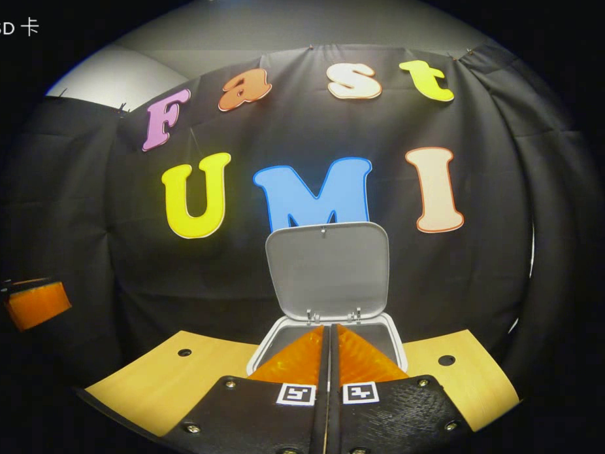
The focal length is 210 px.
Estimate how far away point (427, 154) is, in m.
0.54
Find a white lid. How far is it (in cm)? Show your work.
Location: (327, 257)
Opposite edges: (272, 277), (389, 268)
Size in the image = sqrt((389 - 272)^2 + (277 - 268)^2) = 117 px
True size: about 18.5 cm
Depth = focal length * true size / size in the image = 210 * 18.5 / 117 = 33.2 cm
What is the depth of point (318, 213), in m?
0.57
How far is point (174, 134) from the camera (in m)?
0.51
